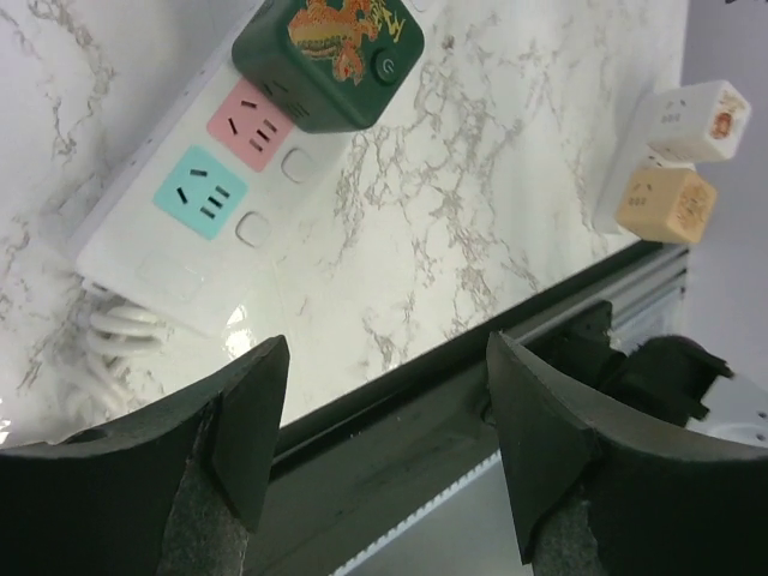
1. Sorting objects by depth in ascending order, with depth measured from the camera, which comes first, the plug or the white cube at (x=696, y=120)?
(1) the plug (2) the white cube
1
2. If you ran np.fliplr on the photo, which side would the white cube at (x=696, y=120) appear on, right or left?
(1) right (2) left
2
3. If a line-scan sensor read this frame column by column starting from the right edge, which would it capture first, the plug or the teal outlet at (x=198, y=198)?
(1) the plug (2) the teal outlet
1
4. To drag the teal outlet at (x=198, y=198) toward the middle of the image, which side of it do you hold, right or left?
(1) right (2) left
1
5. Annotating this image, I draw a line starting at the pink outlet at (x=250, y=126) and ending at the gripper. Does it head right or left?
(1) left (2) right
2
6. If the arm picks up objects in order from the left of the image to the right, which does it grab first, the tan cube at (x=666, y=204) or the plug?
(1) the tan cube (2) the plug
2
